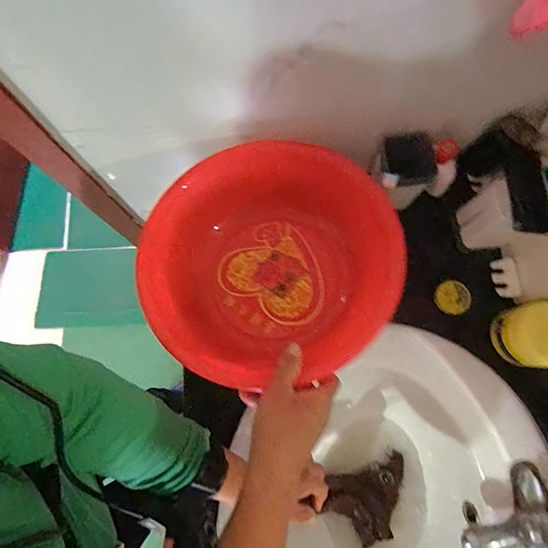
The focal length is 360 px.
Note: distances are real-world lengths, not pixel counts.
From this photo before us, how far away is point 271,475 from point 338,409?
330 mm

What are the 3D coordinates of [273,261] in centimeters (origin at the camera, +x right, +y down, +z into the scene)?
(-0.1, -1.7, 48.9)

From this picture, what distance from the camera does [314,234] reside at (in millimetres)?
484

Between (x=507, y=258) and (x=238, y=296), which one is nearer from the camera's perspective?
(x=238, y=296)

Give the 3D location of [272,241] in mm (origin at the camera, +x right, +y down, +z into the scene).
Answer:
(-2, -46, 497)

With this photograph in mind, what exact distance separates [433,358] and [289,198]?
1.040 feet

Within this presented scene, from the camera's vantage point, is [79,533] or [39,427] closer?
[39,427]

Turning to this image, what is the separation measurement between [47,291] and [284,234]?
112.4 cm

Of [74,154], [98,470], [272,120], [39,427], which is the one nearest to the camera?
[39,427]

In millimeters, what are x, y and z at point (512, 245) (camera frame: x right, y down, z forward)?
(350, -42, 521)

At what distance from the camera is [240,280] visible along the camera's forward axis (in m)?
0.482

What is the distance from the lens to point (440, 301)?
20.76 inches

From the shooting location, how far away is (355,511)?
1.858 ft

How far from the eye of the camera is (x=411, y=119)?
18.43 inches

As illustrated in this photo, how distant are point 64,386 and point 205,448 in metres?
0.157

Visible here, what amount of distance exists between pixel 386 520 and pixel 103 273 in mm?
1155

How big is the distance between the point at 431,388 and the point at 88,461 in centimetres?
44.6

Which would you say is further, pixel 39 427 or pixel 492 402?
pixel 492 402

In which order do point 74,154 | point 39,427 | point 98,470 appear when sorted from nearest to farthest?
point 39,427, point 98,470, point 74,154

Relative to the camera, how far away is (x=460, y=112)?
1.524 feet

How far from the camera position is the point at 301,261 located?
0.484 metres

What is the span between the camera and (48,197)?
1325 millimetres

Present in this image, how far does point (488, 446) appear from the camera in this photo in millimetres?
478
